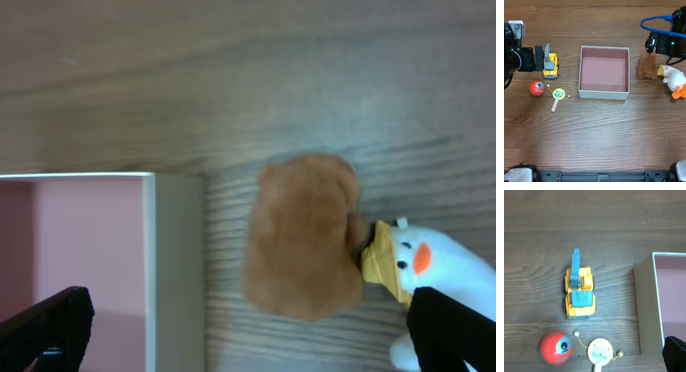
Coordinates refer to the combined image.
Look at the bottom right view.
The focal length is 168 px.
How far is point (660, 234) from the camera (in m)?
0.425
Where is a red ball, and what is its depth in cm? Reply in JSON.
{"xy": [555, 347], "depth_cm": 28.0}
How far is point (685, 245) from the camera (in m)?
0.425
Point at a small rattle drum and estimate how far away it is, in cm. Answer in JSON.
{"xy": [599, 352], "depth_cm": 33.1}
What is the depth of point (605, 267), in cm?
38.7
